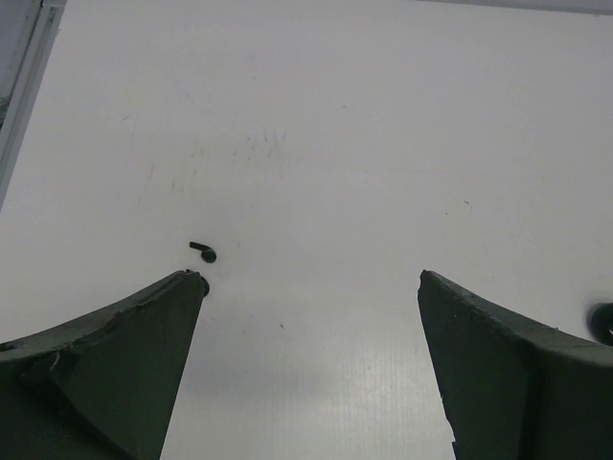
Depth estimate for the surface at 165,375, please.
Around 116 mm.
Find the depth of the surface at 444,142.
Around 429 mm.
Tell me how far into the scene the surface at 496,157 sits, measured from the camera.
Around 427 mm.
